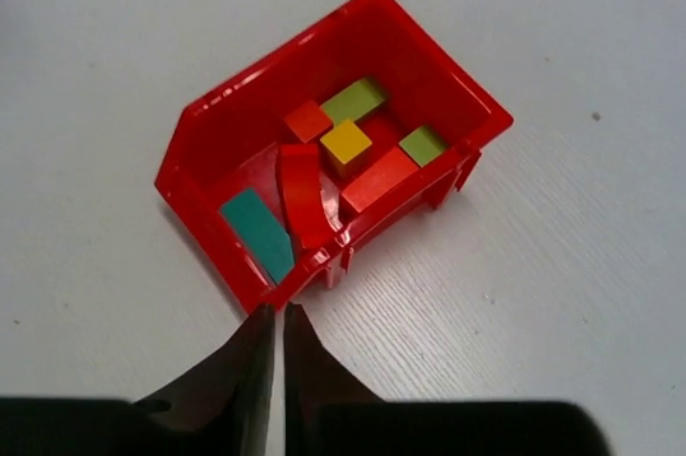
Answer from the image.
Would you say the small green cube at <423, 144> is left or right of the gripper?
right
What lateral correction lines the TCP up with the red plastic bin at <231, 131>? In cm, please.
left: 3.8
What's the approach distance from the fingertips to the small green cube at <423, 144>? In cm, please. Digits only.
18.0
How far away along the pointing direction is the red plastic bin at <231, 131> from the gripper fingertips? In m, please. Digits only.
0.177
